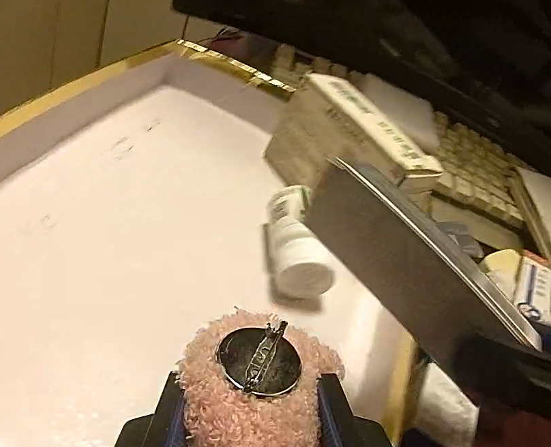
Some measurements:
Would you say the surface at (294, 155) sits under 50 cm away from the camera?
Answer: Yes
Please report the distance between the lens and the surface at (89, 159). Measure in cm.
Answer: 23.1
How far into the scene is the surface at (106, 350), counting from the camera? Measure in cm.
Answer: 15.7
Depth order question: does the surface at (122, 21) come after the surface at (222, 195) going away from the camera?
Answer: Yes
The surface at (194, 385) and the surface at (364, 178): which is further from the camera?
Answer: surface at (364, 178)
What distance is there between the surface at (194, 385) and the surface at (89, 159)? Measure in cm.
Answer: 17.9
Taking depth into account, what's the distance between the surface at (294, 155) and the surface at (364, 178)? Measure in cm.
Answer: 13.2
